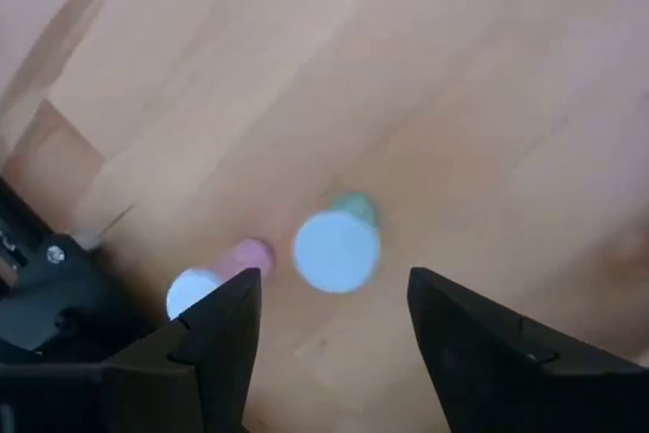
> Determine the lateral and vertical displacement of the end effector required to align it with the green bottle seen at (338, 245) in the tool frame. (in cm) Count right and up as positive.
[0.3, 0.5]
